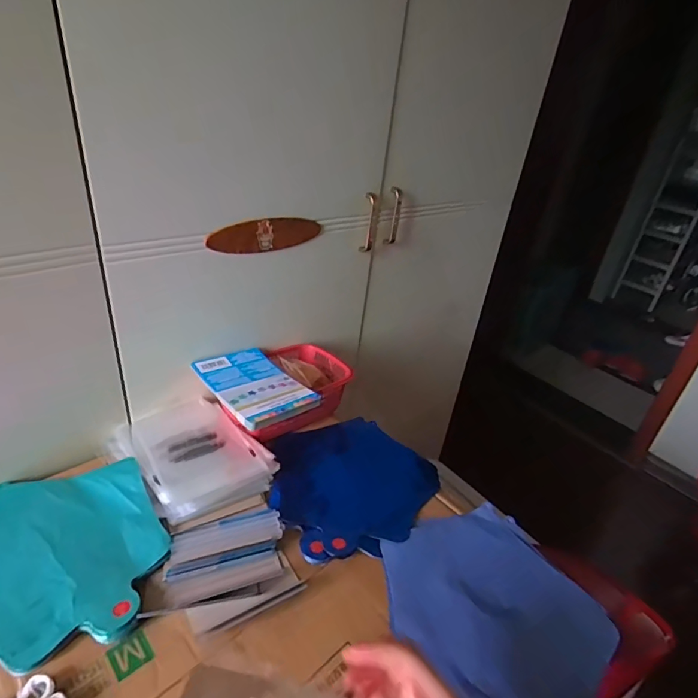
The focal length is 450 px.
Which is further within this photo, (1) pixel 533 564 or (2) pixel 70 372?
(2) pixel 70 372

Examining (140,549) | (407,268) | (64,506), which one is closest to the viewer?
(140,549)

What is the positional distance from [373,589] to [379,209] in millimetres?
625

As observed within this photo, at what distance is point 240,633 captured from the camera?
448mm

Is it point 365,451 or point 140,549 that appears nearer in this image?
point 140,549

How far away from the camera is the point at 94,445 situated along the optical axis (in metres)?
0.65

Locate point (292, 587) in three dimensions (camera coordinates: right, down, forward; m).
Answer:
(-0.062, 0.263, 0.501)

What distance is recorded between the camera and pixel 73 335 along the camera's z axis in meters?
0.64

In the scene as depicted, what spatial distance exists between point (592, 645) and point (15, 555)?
24.92 inches

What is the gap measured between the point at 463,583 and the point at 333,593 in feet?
0.51

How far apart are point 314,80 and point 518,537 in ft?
2.63

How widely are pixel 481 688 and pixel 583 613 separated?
16.1 centimetres

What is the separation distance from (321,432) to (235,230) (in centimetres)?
34.9

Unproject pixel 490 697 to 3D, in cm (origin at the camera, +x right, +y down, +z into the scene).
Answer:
(13.2, 32.5, 42.2)

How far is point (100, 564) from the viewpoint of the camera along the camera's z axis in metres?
0.49

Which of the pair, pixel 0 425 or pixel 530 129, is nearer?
pixel 0 425

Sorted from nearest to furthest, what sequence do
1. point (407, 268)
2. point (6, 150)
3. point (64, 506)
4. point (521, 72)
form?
point (64, 506) → point (6, 150) → point (521, 72) → point (407, 268)

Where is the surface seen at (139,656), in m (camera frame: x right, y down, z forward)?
(-0.197, 0.289, 0.425)

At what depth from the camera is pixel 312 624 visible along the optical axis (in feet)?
1.55

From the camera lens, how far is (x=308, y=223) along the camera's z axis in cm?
72.7

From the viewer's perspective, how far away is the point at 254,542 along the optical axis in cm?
51.5

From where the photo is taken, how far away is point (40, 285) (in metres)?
0.61

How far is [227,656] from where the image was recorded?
1.407 feet
